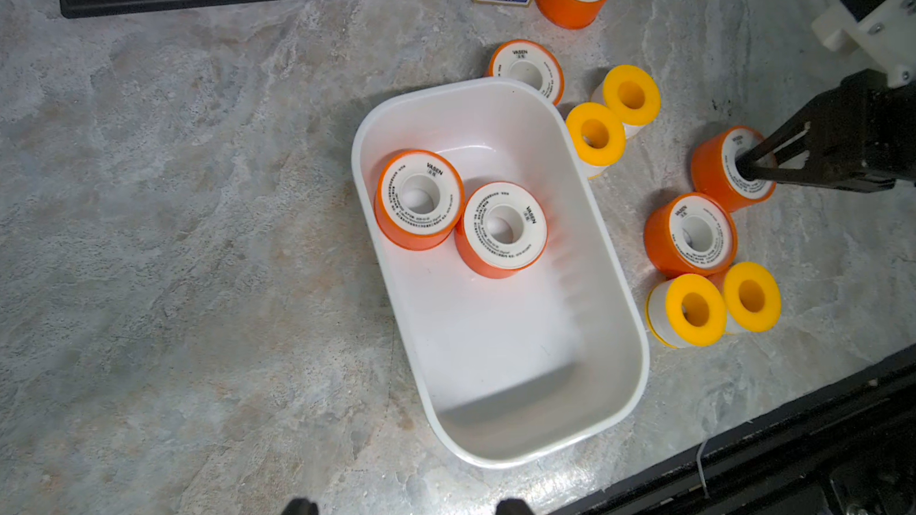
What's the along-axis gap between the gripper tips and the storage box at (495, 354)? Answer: 7.7 inches
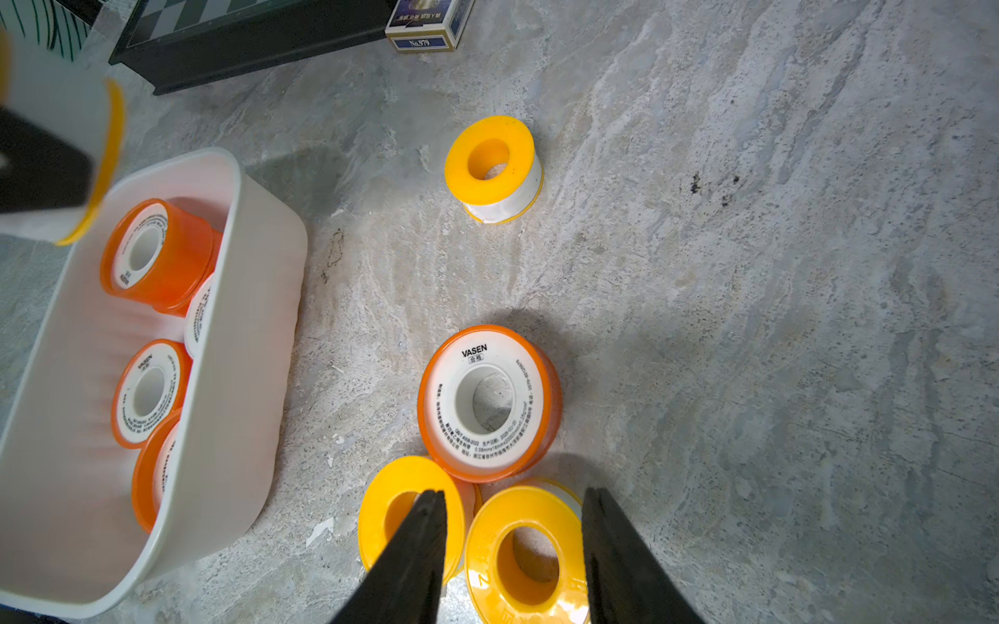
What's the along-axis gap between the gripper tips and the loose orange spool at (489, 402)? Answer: 3.4 inches
